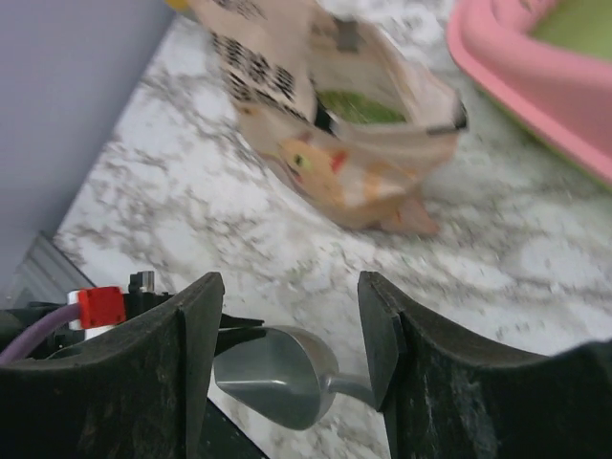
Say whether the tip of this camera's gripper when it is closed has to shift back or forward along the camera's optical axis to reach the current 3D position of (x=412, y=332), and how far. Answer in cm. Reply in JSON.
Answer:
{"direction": "back", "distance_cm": 6.2}

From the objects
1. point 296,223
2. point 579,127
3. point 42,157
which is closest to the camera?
point 579,127

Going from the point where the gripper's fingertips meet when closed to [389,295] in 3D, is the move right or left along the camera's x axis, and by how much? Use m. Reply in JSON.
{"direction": "right", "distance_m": 0.032}

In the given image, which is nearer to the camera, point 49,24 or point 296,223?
point 296,223

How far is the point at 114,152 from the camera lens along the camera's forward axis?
26.75 inches

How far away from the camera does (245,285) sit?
0.49 m

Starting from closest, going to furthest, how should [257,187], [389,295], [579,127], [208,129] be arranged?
[389,295], [579,127], [257,187], [208,129]

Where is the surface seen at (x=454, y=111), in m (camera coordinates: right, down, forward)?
(0.099, -0.081, 0.253)

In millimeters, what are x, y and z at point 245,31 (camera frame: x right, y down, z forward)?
(-47, -150, 280)

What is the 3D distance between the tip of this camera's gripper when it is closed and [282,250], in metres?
0.33

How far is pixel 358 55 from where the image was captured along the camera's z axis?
0.27m

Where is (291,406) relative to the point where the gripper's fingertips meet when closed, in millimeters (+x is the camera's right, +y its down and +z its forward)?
(-6, 115, 136)

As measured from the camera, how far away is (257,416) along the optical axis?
1.442ft

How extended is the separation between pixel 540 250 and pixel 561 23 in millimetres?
245

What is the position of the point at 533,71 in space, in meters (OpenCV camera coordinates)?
(0.177, -0.125, 0.292)

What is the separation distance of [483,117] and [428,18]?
0.16 meters

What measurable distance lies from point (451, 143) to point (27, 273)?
785mm

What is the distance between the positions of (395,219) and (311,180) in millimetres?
100

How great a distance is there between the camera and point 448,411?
0.06 m

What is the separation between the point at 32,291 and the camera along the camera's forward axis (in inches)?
26.98

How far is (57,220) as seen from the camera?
0.73 meters

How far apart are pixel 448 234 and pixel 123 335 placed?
366 millimetres

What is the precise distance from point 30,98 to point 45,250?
26.9 cm

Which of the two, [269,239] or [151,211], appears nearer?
[269,239]

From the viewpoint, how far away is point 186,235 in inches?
21.81

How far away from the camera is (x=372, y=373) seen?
126mm
